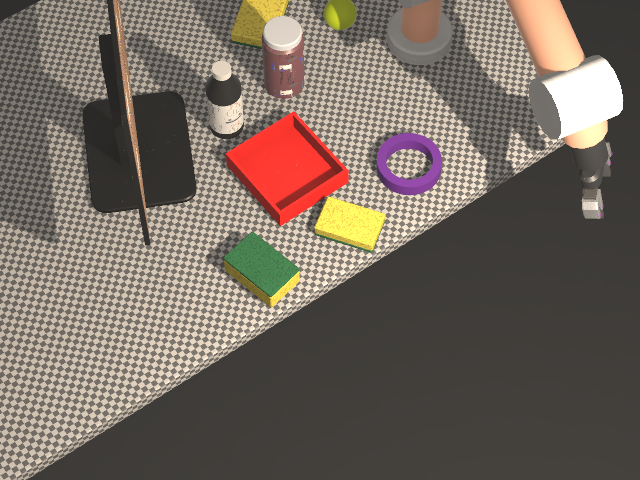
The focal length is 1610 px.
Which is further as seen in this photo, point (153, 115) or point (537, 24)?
point (153, 115)

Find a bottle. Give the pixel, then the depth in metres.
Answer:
(224, 102), 2.559 metres

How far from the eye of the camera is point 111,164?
261.0 cm

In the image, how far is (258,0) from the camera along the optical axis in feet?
9.066

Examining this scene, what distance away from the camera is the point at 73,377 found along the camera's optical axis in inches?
95.45

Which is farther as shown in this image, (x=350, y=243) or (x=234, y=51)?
(x=234, y=51)

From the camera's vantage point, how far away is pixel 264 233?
2.554 m

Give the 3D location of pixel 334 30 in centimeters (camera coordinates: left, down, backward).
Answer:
(-2.5, -36.0, -276.3)

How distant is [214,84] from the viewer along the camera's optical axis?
2.544 m

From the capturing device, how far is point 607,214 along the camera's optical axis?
11.839 feet

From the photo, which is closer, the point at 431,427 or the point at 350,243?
the point at 350,243

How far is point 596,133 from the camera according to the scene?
211.0cm

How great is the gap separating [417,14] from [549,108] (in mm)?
628

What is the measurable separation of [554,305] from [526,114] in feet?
2.971

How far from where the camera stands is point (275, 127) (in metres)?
2.621

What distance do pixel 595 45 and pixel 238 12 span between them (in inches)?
53.69

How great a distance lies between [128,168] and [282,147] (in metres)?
0.253

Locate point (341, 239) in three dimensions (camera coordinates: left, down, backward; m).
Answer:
(-0.034, -0.001, -2.532)
